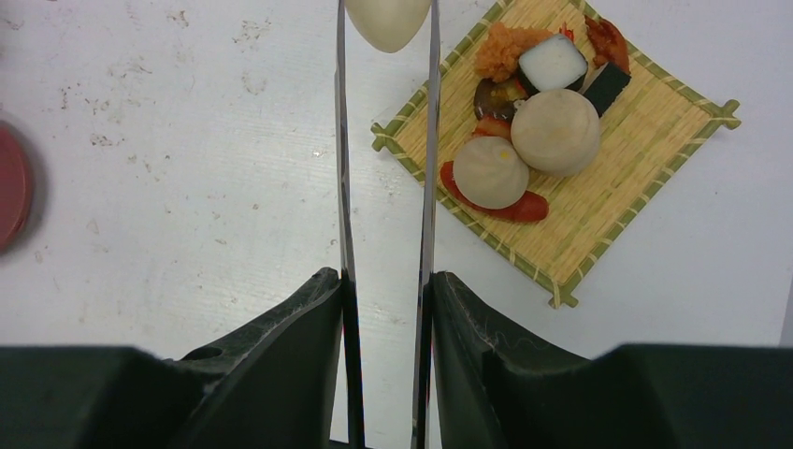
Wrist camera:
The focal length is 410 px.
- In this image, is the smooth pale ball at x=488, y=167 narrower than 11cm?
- Yep.
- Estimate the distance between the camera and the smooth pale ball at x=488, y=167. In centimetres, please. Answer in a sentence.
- The smooth pale ball at x=488, y=167 has a depth from the camera of 29.8cm.
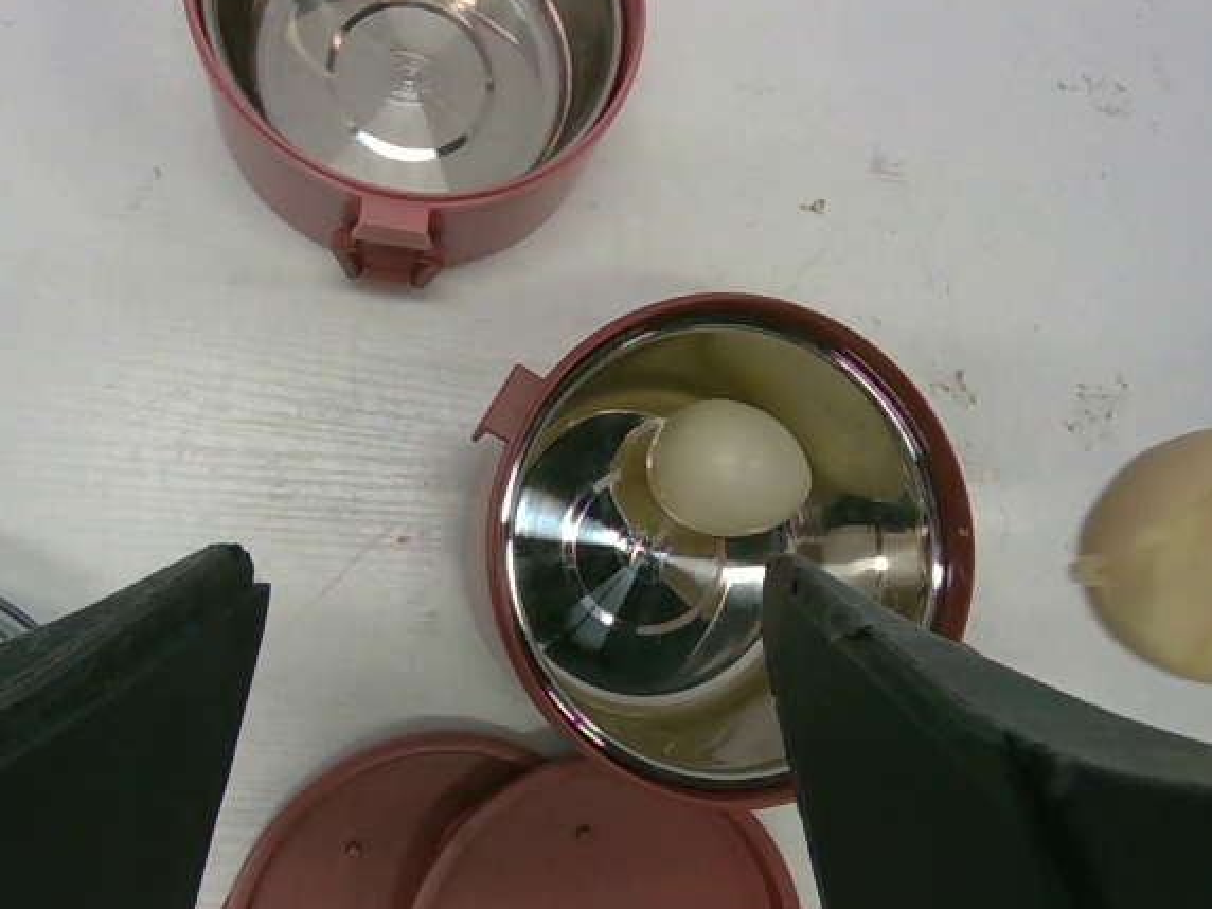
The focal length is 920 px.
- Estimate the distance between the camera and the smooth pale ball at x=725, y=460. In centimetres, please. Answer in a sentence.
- The smooth pale ball at x=725, y=460 has a depth from the camera of 31.0cm.
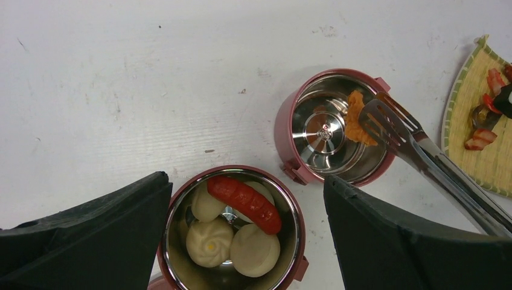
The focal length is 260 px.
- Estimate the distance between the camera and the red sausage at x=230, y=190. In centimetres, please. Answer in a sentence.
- The red sausage at x=230, y=190 has a depth from the camera of 26.3cm.
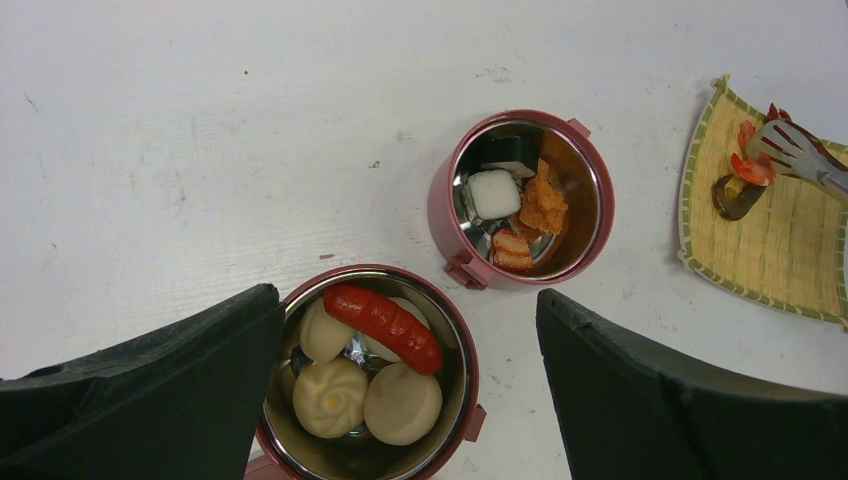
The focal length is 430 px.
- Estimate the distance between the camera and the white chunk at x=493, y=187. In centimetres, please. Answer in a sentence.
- The white chunk at x=493, y=187 has a depth from the camera of 37.2cm.
